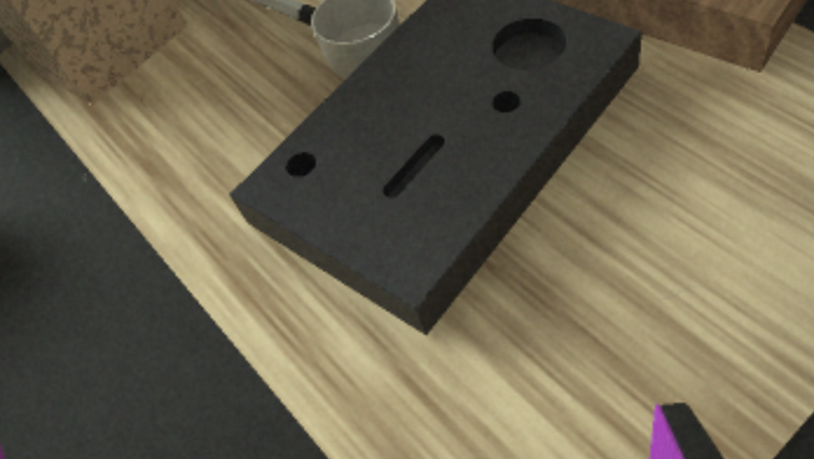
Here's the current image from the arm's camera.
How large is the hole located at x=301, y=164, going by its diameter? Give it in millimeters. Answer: roughly 11 millimeters
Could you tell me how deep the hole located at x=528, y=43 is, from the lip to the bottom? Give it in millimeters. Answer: roughly 7 millimeters
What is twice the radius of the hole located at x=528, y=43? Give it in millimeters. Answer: roughly 28 millimeters
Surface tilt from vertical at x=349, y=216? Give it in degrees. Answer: roughly 90 deg
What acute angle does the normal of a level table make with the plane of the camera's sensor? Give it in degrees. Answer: roughly 54 deg
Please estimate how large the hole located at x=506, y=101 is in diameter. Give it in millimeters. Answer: roughly 11 millimeters
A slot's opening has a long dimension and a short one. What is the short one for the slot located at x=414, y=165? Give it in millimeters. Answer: roughly 7 millimeters
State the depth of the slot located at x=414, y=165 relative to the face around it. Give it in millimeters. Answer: roughly 5 millimeters
